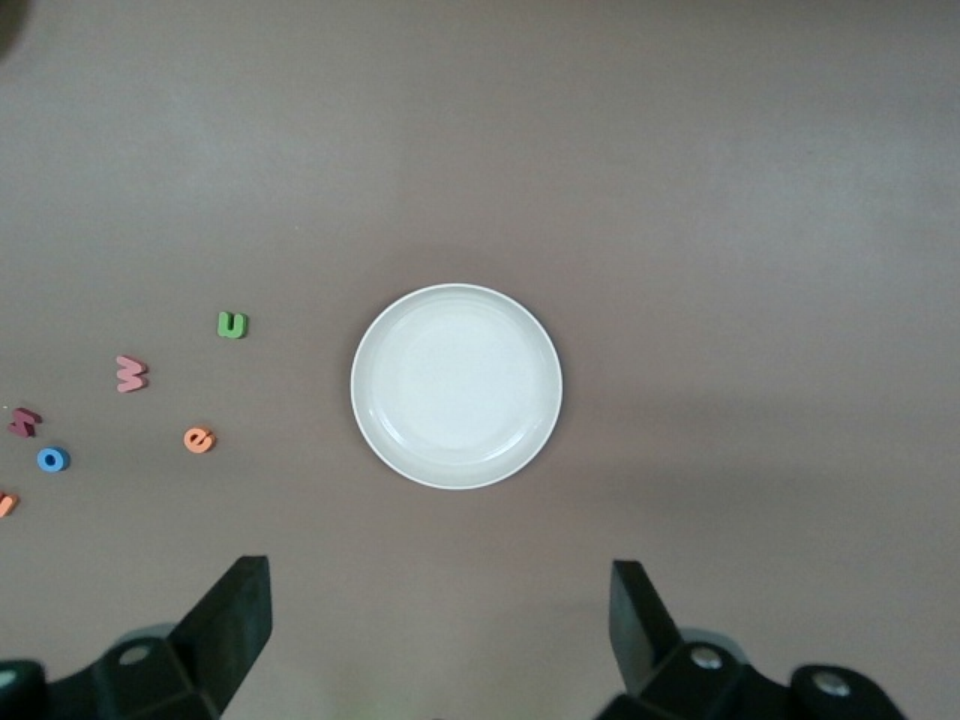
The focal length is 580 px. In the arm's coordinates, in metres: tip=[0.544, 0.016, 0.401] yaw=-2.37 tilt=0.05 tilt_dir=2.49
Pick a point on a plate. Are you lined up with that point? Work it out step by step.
Plate: pixel (455, 378)
Spot straight below the gripper: (465, 357)
Offset right in the picture ≈ -0.010 m
Offset up in the picture ≈ -0.021 m
Picture right, in the arm's axes = (cos(yaw), sin(yaw)) = (cos(-2.37), sin(-2.37)) = (-0.717, -0.697)
Picture up, in the arm's axes = (-sin(yaw), cos(yaw)) = (0.697, -0.717)
Move = offset right × picture right + offset up × picture up = -0.010 × (-0.717, -0.697) + (-0.021) × (0.697, -0.717) = (-0.007, 0.022) m
Target = tip + move = (0.544, 0.016) + (-0.007, 0.022) = (0.537, 0.038) m
Length of the move = √((-0.007)² + 0.022²) = 0.023 m
Lined up (within 0.02 m)? 0.023 ≥ 0.02, so no
